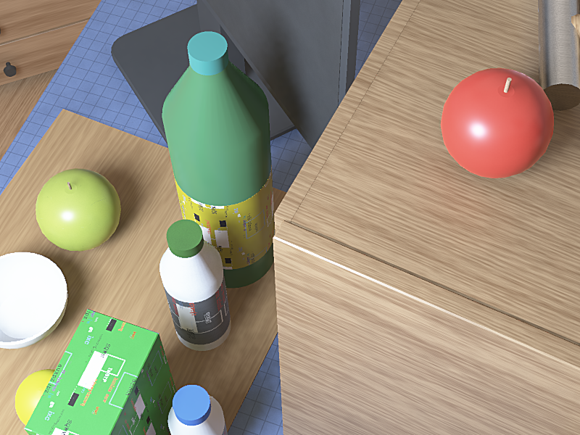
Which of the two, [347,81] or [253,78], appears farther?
[253,78]

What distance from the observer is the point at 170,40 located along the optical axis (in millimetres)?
1120

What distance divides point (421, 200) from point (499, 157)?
57 millimetres

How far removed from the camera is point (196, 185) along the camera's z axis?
31.77 inches

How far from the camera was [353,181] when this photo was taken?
58.2 centimetres

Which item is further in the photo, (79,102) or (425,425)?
(79,102)

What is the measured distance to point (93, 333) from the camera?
753 mm

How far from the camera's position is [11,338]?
3.037ft

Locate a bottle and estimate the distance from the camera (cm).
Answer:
(223, 158), 76.6 cm

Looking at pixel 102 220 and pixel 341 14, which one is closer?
pixel 341 14

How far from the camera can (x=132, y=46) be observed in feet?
3.659

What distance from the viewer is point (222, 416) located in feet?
2.612

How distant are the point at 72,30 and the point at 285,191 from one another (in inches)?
47.12

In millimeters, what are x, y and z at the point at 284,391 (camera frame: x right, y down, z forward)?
(-4, 140, 769)

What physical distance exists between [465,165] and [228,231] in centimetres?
34.5

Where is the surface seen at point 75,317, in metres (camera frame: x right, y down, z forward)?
(-0.213, 0.099, 0.944)

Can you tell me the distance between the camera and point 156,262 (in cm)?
97.5

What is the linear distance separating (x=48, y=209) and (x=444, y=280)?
1.650 ft
